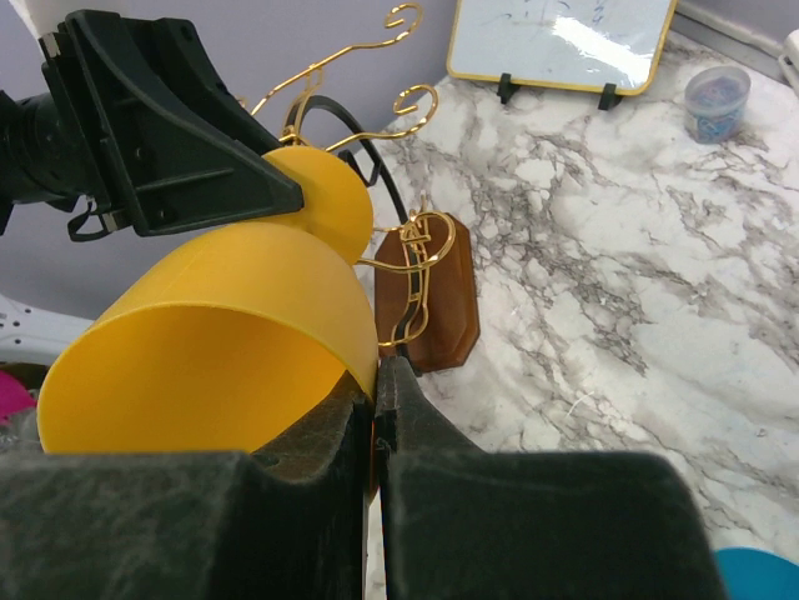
[INFO] nearer to lens (the small round container @ (718, 100) / the bowl @ (212, 361)): The bowl
[INFO] the small round container @ (718, 100) span: 8.0 centimetres
